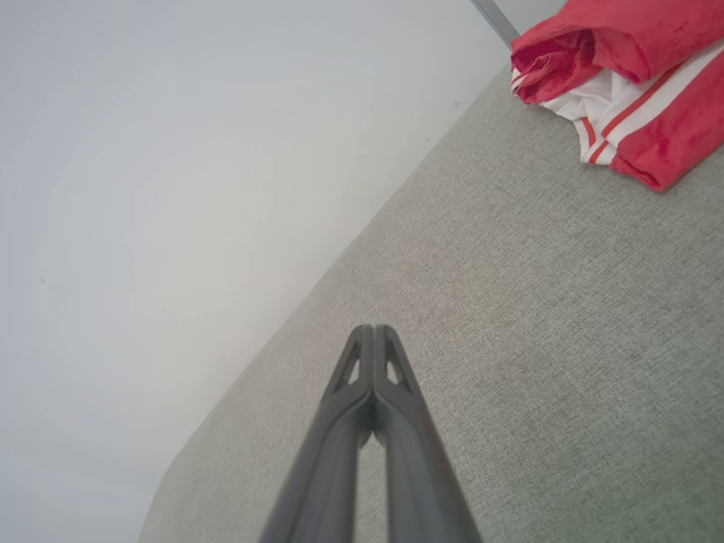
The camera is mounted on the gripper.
is the garment further away than 400 mm from cam
Not visible? Then just say 'null'. no
From where this photo was taken, how far away is the pale wall near (x=114, y=188)? Not visible? Then just say 'null'. roughly 560 mm
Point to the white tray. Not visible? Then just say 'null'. null
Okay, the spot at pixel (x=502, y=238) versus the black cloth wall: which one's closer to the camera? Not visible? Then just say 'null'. null
